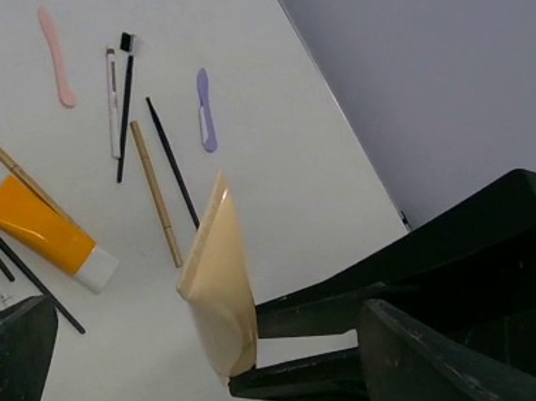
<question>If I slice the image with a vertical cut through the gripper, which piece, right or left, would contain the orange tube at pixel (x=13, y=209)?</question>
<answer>left</answer>
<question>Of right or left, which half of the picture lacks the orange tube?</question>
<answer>right</answer>
